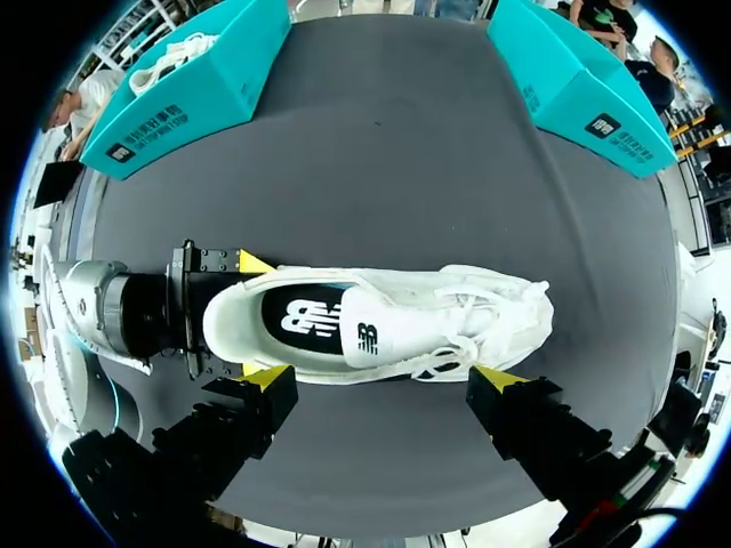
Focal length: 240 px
Which one is deeper in the image, the point at (255, 267) or the tongue seen at (372, 333)?
a. the point at (255, 267) b. the tongue seen at (372, 333)
a
Which one is deeper in the image, the dark insole seen at (298, 320) or the point at (368, 82)?
a. the point at (368, 82) b. the dark insole seen at (298, 320)
a
Which one is deeper in the image, the point at (215, 303) or the point at (361, 267)?
a. the point at (215, 303) b. the point at (361, 267)
b
Which one is deeper in the image, the point at (456, 227) or the point at (528, 299)?
a. the point at (528, 299) b. the point at (456, 227)
b
Can you tell how far the point at (191, 256) is from the camera?
a. 4.2 centimetres b. 8.3 centimetres c. 16.4 centimetres
c
How long would a straight line from the tongue seen at (372, 333) to the dark insole seen at (298, 320) be?
a. 7.4 centimetres b. 13.1 centimetres
a
